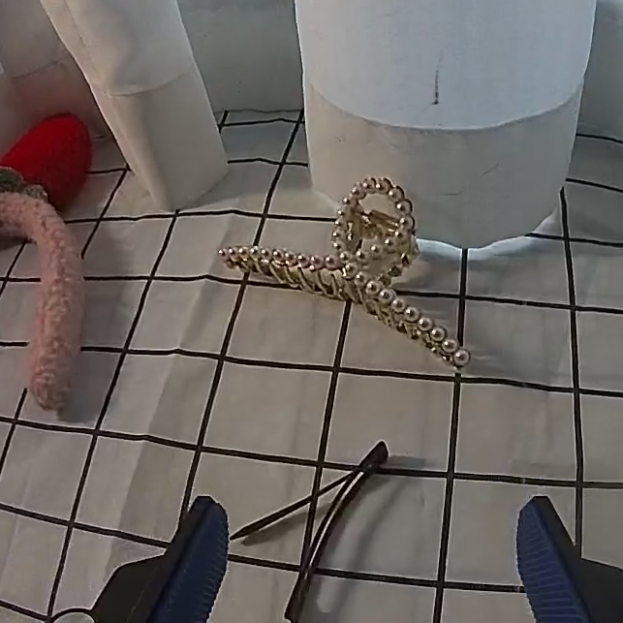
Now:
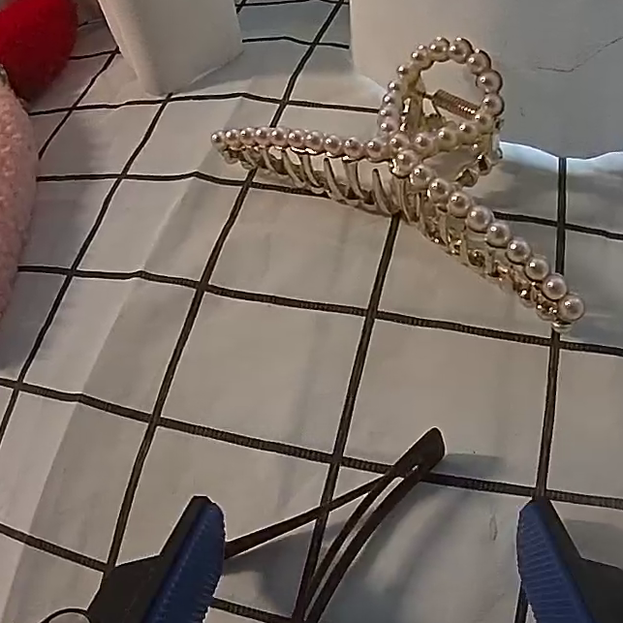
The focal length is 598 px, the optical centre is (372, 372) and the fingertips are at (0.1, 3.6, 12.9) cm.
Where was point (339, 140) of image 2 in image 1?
[307, 257]
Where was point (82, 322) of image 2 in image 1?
[139, 386]
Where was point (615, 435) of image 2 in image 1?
[500, 436]
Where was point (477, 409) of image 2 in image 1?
[407, 426]
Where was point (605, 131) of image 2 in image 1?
[489, 229]
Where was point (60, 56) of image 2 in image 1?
[82, 173]
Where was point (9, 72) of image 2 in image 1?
[48, 191]
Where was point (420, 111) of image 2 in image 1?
[361, 224]
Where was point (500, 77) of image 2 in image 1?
[411, 203]
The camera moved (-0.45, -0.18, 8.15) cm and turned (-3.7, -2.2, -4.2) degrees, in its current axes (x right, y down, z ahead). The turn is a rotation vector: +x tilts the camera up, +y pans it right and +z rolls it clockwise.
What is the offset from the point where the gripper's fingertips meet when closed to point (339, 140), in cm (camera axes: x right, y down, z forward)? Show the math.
Match in image 1: (307, 257)
Lens distortion: too large to triangulate
Depth ≈ 14.3 cm
Right of the camera ≈ -0.8 cm
Down from the camera ≈ -5.9 cm
Offset = (right, down, depth) − fingertips = (-0.8, -5.9, 14.3) − (0.1, 3.6, 12.9) = (-0.9, -9.5, 1.4) cm
Would the fingertips close on that exact spot? no
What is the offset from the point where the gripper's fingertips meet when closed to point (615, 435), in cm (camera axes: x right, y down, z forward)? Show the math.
Match in image 1: (500, 436)
Lens distortion: too large to triangulate
Depth ≈ 13.5 cm
Right of the camera ≈ 5.9 cm
Down from the camera ≈ 1.5 cm
Offset = (right, down, depth) − fingertips = (5.9, 1.5, 13.5) − (0.1, 3.6, 12.9) = (5.8, -2.1, 0.6) cm
Would the fingertips close on that exact spot? no
